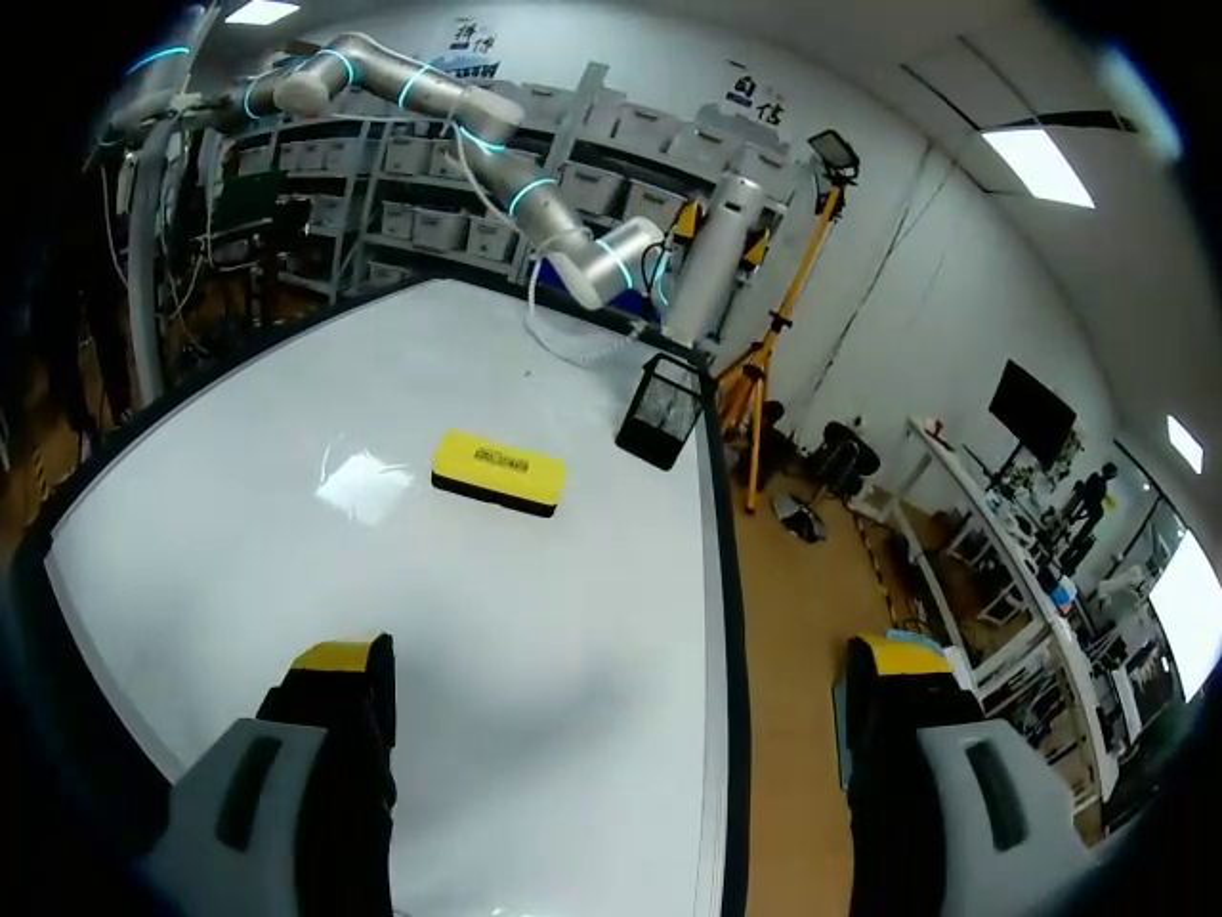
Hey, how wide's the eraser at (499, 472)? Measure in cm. Close to 4.6 cm.
